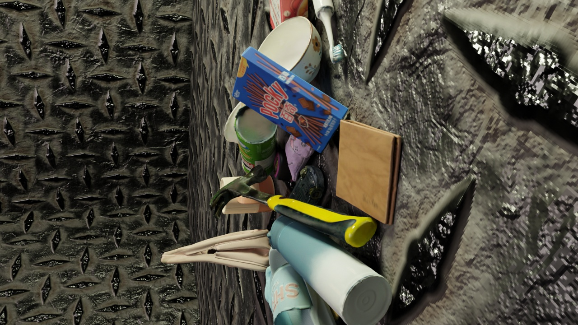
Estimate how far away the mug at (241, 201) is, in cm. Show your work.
Edges: (219, 187), (274, 187)
Actual size parallel to the image plane: about 11.7 cm
Size in pixels = 274 - 219 = 55 px
Focal length: about 410 px
Depth = focal length * actual size / size in pixels = 410 * 11.7 / 55 = 87.2 cm
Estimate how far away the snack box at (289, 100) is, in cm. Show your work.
Edges: (238, 68), (335, 131)
Actual size parallel to the image plane: about 15.9 cm
Size in pixels = sqrt((335 - 238)^2 + (131 - 68)^2) = 116 px
Depth = focal length * actual size / size in pixels = 410 * 15.9 / 116 = 56.2 cm
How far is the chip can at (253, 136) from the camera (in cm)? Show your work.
Edges: (248, 107), (246, 173)
Actual size parallel to the image plane: about 12.0 cm
Size in pixels = sqrt((248 - 246)^2 + (173 - 107)^2) = 66 px
Depth = focal length * actual size / size in pixels = 410 * 12.0 / 66 = 74.5 cm
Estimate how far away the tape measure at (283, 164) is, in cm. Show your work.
Edges: (278, 150), (286, 182)
Actual size parallel to the image plane: about 5.8 cm
Size in pixels = sqrt((286 - 278)^2 + (182 - 150)^2) = 33 px
Depth = focal length * actual size / size in pixels = 410 * 5.8 / 33 = 72.1 cm
